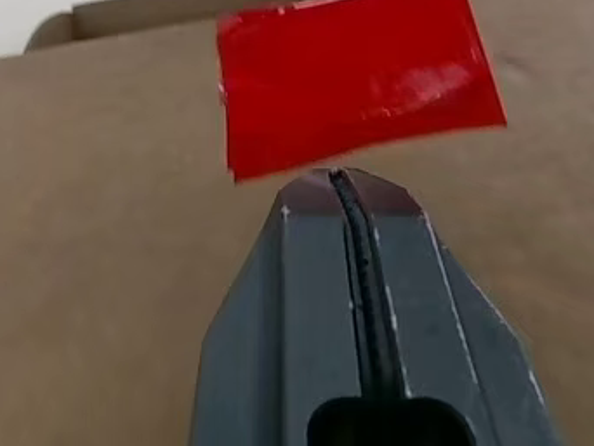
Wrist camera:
how far past the spot at pixel (219, 377) is the spot at pixel (28, 271), depth-wise
Give it in centimeters. Answer in JSON.
Answer:
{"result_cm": 5.2}
How far apart, point to point, are the red tape @ (358, 70) and the spot at pixel (471, 191)? Give it in centimeters. Answer in JSON.
Answer:
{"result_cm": 3.0}
Can you tell how far the spot at pixel (471, 191) is from the camera? Give it in centimeters. Answer in JSON.
Answer:
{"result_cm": 10.9}
